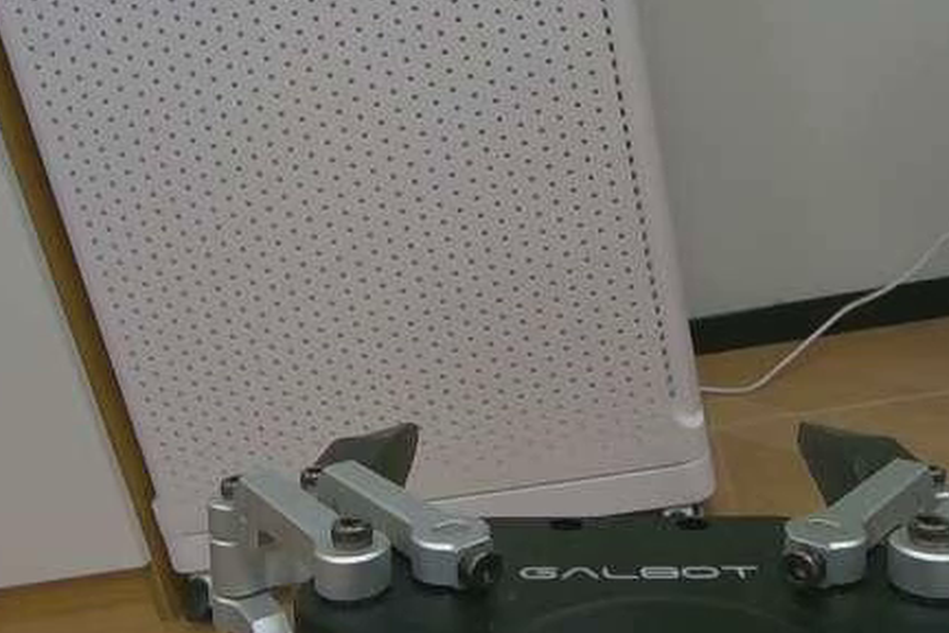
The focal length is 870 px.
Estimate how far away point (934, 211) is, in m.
1.23
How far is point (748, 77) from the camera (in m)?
1.20
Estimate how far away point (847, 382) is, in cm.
112.6
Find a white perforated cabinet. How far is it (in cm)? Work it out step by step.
Position in the image: (301, 99)
Endpoints: (39, 146), (638, 47)
Size in pixels = sqrt((638 - 39)^2 + (146 - 47)^2) = 607 px
Actual size ≈ 54.0 cm
Distance = focal length * actual size / size in pixels = 870 * 54.0 / 607 = 77.4 cm
